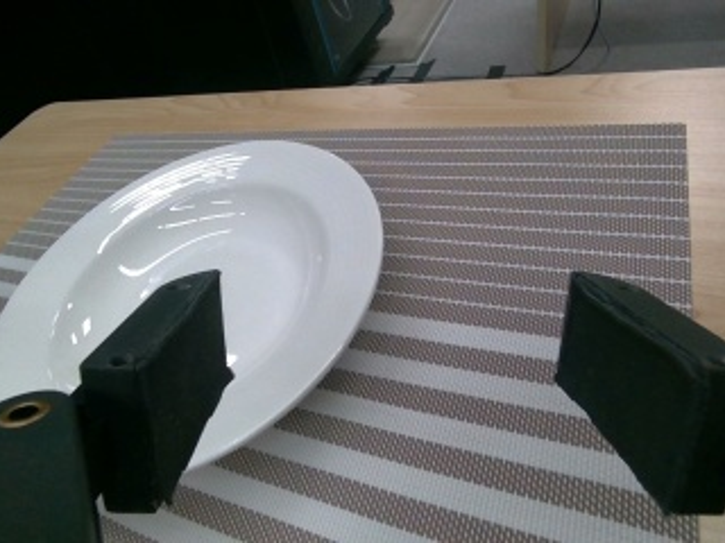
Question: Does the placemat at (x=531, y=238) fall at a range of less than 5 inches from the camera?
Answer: No

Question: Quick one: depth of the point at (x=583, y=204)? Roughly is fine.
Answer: Somewhere near 10 inches.

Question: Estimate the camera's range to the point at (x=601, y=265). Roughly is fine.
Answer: I'd say 9 inches.

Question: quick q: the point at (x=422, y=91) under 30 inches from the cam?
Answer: Yes

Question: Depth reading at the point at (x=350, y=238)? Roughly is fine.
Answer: The point at (x=350, y=238) sits about 9 inches away.

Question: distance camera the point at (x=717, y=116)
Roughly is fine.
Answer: About 11 inches from the camera.

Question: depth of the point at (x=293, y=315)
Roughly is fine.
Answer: I'd say 10 inches.

